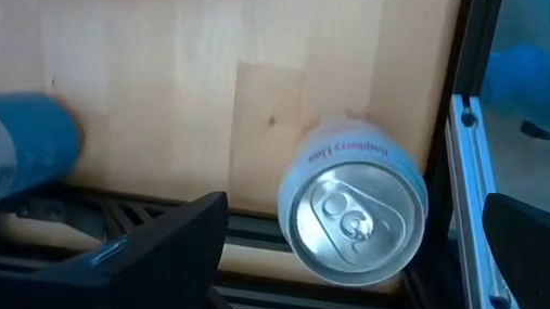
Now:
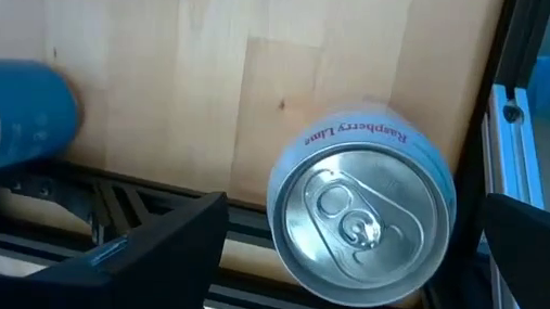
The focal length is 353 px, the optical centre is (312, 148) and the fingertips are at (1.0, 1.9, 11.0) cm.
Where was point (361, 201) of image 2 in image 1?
[356, 203]
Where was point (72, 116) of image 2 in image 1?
[73, 142]
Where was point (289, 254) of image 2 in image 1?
[300, 248]
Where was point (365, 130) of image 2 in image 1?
[356, 149]
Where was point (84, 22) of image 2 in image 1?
[82, 54]
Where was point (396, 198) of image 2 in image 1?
[383, 200]
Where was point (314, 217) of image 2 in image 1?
[319, 218]
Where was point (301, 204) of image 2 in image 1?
[308, 208]
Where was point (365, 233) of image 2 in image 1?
[360, 228]
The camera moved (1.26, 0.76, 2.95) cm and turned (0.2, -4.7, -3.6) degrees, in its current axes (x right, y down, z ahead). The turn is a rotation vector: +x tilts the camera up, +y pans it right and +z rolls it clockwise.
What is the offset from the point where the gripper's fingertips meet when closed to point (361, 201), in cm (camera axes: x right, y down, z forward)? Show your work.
Match in image 1: (356, 203)
Lens distortion: small
With the camera's turn undone = (356, 203) rotated by (-0.2, 4.7, 3.6) degrees = (382, 209)
Shift in x = 382 − 361 = 21 px
Pixels from centre = 382 − 312 = 70 px
Depth = (focal length × move right − pixels from centre × move ahead) / shift = (353 × 1.26 − 70 × 2.95) / 21 = (444.78 − 206.5) / 21 = 238.28 / 21 = 11.3 cm
Right of the camera = (x − centre x) × depth / focal length = (361 − 312) × 11.3 / 353 = 1.6 cm
Down from the camera = (y − centre y) × depth / focal length = (201 − 148) × 11.3 / 353 = 1.7 cm
From the fingertips = (right, down, depth) − fingertips = (1.6, 1.7, 11.3) − (1.0, 1.9, 11.0) = (0.6, -0.2, 0.3) cm
Between the fingers? yes
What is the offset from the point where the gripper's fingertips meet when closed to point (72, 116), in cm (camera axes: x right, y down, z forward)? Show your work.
Match in image 1: (73, 142)
Lens distortion: small
With the camera's turn undone = (73, 142) rotated by (-0.2, 4.7, 3.6) degrees = (114, 130)
Shift in x = 114 − 72 = 42 px
Pixels from centre = 114 − 312 = -198 px
Depth = (focal length × move right − pixels from centre × move ahead) / shift = (353 × 1.26 − (-198) × 2.95) / 42 = (444.78 − (-584.1)) / 42 = 1028.88 / 42 = 24.5 cm
Right of the camera ≈ -16.9 cm
Down from the camera ≈ -2.3 cm
From the fingertips = (right, down, depth) − fingertips = (-16.9, -2.3, 24.5) − (1.0, 1.9, 11.0) = (-17.9, -4.2, 13.5) cm
Between the fingers? no
